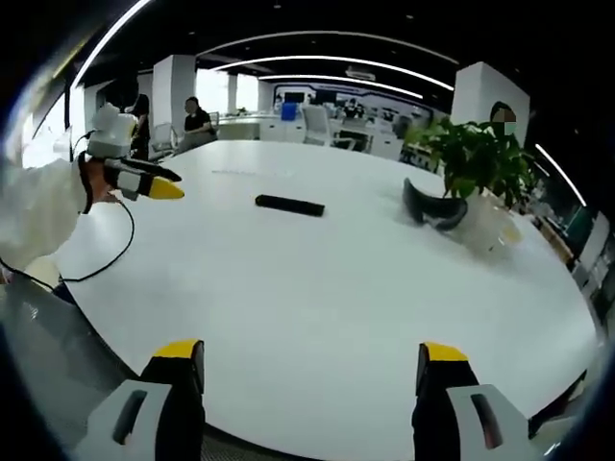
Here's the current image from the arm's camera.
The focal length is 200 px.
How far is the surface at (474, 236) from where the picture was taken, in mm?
353 millimetres

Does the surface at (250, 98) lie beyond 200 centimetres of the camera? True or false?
true

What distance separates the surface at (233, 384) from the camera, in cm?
15.2 centimetres

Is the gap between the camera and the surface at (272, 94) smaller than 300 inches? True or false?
true

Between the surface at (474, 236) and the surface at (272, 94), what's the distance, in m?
6.521 metres

